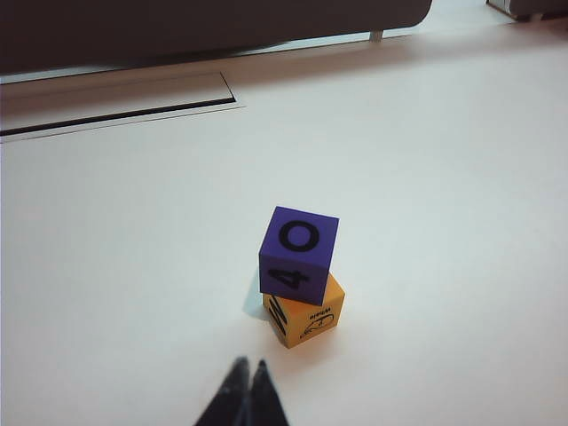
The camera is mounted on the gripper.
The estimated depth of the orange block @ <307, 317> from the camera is 32.0cm.
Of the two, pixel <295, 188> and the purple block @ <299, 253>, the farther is pixel <295, 188>.
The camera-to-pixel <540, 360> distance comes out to 34.8cm.
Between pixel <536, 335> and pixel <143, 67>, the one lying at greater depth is pixel <143, 67>.
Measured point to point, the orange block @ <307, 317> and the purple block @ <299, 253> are 6.4cm apart.
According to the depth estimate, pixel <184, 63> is 69.0cm from the camera.
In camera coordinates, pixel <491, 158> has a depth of 54.7cm.
